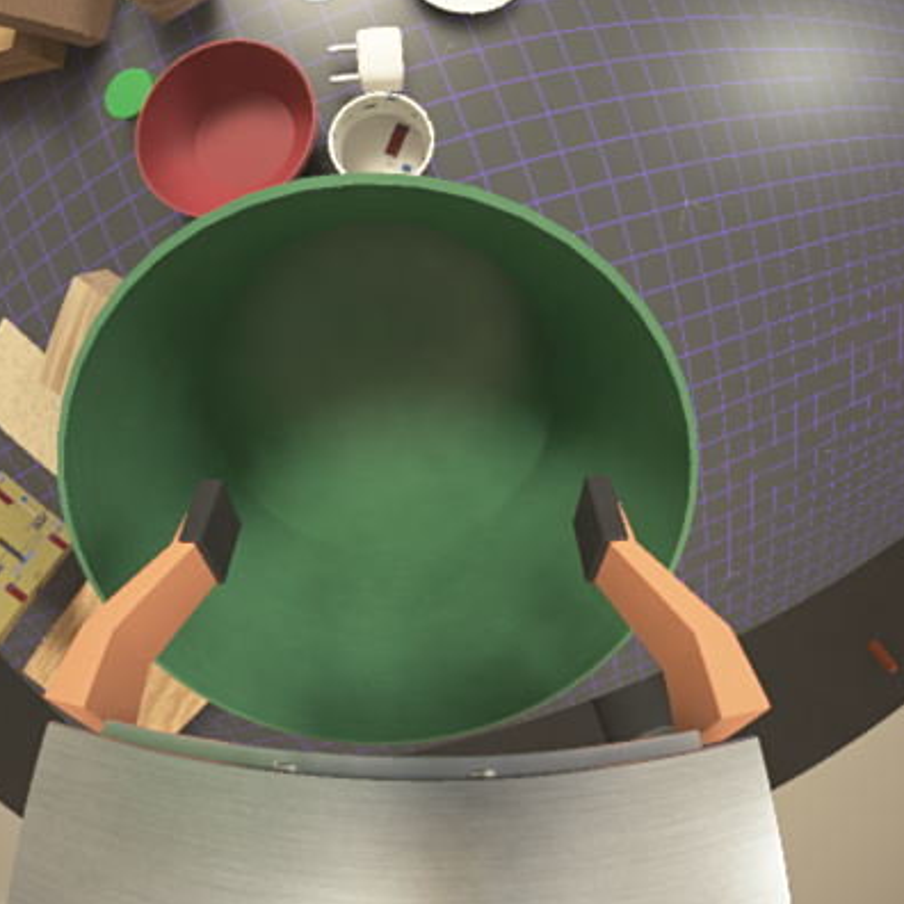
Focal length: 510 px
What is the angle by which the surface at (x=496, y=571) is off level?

roughly 86 deg

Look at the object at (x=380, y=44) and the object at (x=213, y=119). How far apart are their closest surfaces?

roughly 1.7 cm

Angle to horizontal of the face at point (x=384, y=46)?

roughly 2 deg

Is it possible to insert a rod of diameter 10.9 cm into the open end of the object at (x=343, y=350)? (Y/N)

Y

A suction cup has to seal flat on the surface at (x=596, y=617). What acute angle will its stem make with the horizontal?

roughly 1 deg

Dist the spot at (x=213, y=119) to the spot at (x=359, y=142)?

roughly 8.6 cm

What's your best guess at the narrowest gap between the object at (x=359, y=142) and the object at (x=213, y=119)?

roughly 0.7 cm

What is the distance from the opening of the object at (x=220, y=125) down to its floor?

roughly 4.1 cm

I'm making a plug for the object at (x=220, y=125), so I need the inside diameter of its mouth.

roughly 9.1 cm

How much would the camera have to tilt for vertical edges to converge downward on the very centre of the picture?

roughly 25 deg

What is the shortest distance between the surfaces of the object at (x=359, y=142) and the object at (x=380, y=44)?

roughly 1.1 cm

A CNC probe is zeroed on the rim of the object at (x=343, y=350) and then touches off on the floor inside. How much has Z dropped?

roughly 15.2 cm

